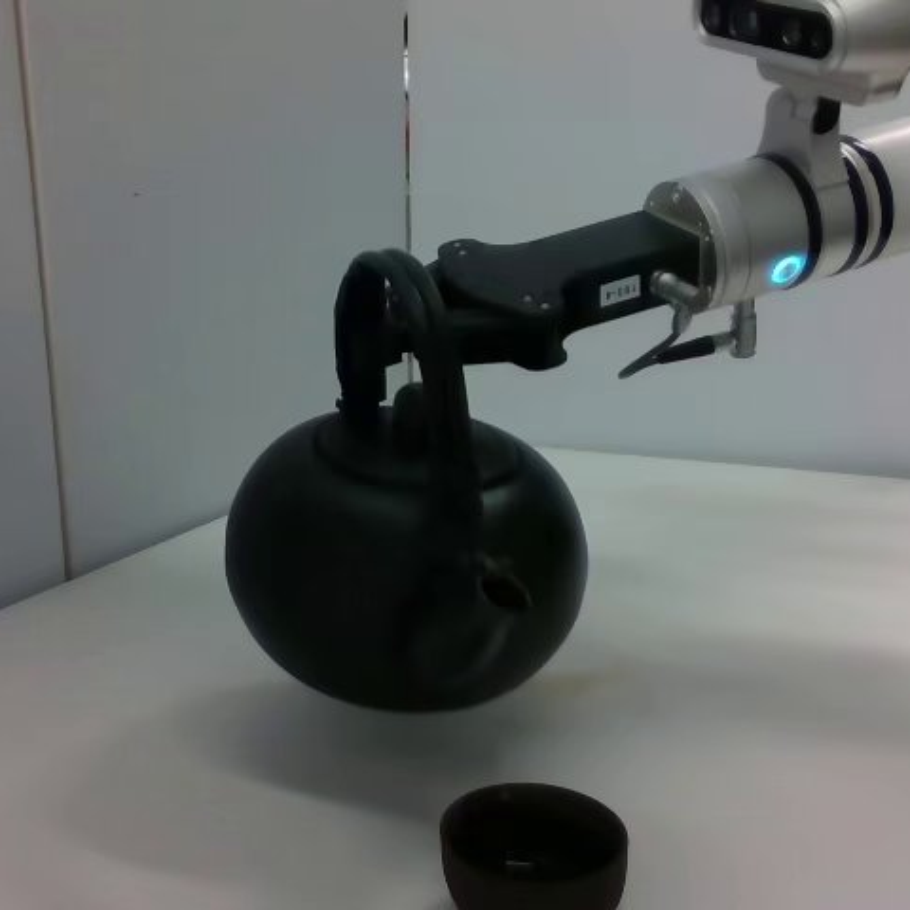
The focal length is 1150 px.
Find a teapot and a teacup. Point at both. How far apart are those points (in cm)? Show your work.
Teapot: at (404, 562), depth: about 35.1 cm
Teacup: at (533, 852), depth: about 34.3 cm
Difference across the image: about 9.2 cm
Depth difference = 35.1 - 34.3 = 0.8 cm
Distance = sqrt(difference across the image^2 + depth difference^2) = sqrt(9.2^2 + 0.8^2) = 9.2 cm
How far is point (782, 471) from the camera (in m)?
0.815
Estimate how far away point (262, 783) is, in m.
0.411
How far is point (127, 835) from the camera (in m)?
0.382
